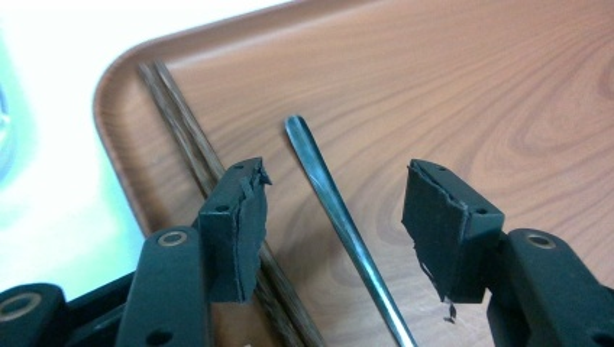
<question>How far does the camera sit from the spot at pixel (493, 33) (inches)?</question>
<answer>7.8 in</answer>
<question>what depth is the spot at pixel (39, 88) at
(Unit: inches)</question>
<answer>5.2 in</answer>
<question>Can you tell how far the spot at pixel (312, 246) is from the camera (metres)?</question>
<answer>0.125 m</answer>
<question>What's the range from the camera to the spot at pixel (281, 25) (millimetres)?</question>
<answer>162 mm</answer>
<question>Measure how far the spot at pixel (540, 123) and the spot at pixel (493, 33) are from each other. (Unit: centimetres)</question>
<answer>6.6 cm</answer>
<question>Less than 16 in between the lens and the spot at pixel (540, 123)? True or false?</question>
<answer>true</answer>
